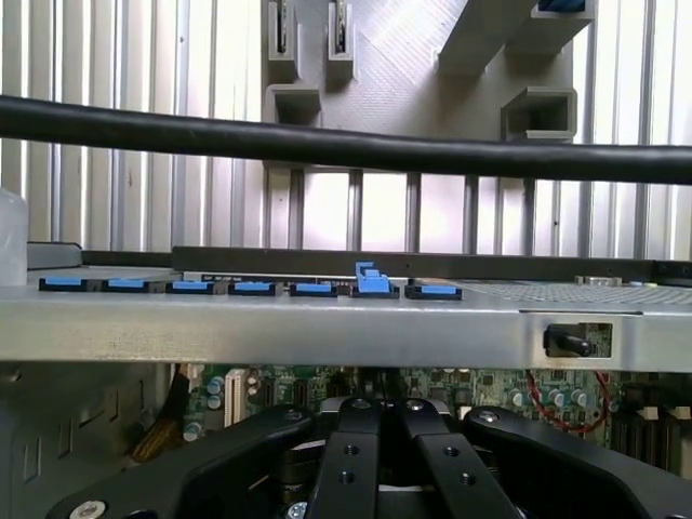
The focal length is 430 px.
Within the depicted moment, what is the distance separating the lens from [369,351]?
0.116 metres

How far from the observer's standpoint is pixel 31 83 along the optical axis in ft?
0.911

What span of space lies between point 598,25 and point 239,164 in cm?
26.5

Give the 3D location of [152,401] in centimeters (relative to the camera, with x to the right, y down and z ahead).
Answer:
(-11.1, 7.9, 24.3)

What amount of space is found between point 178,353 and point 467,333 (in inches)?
3.10

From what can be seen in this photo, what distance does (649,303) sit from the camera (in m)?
0.149

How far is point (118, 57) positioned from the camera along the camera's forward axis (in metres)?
0.279

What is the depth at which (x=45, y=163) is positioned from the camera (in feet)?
0.917

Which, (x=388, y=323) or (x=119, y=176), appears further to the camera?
(x=119, y=176)

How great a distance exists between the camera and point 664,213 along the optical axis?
0.965 feet

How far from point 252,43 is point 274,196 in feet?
0.334

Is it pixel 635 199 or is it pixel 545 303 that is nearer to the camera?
pixel 545 303

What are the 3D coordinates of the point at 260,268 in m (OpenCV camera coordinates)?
(-0.054, 0.003, 0.272)

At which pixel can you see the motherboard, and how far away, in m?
(280,385), 0.269 m

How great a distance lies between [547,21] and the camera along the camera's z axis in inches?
9.67

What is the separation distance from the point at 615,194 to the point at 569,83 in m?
0.082

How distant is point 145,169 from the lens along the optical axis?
0.282 meters

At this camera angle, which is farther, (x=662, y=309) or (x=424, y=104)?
(x=424, y=104)

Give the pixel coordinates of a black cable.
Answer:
(323,140)
